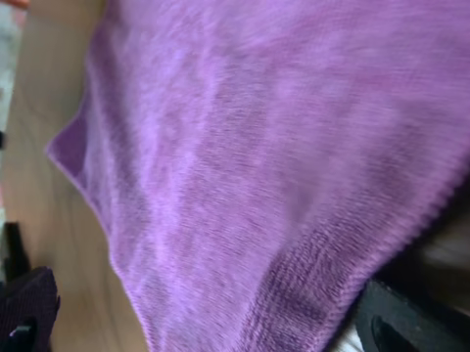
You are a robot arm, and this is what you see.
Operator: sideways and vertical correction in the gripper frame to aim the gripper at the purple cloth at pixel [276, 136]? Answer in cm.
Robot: Right by 2.9 cm / up by 3.3 cm
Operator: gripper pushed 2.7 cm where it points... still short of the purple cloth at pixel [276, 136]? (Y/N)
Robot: Y
